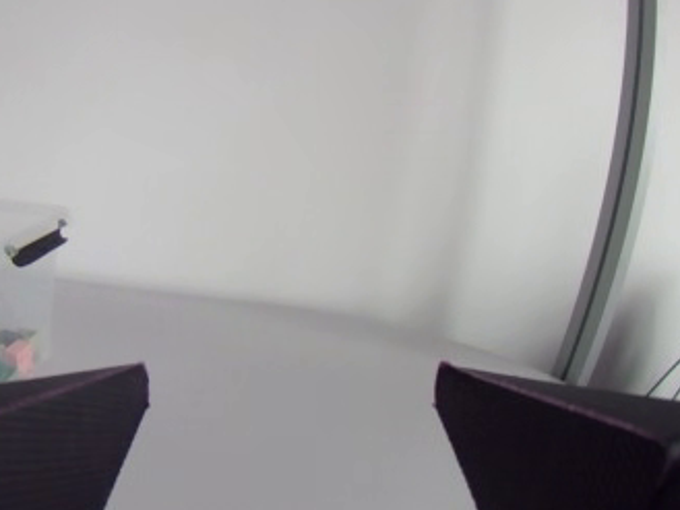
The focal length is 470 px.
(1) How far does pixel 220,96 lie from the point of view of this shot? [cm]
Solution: About 70.8 centimeters.
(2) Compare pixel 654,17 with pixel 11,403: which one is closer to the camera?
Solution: Pixel 11,403.
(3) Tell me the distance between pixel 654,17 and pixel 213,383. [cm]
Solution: About 79.8 centimeters.
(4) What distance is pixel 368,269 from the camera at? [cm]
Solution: About 83.4 centimeters.
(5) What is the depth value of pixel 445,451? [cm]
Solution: About 46.9 centimeters.
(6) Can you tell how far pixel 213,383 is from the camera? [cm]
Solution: About 52.1 centimeters.
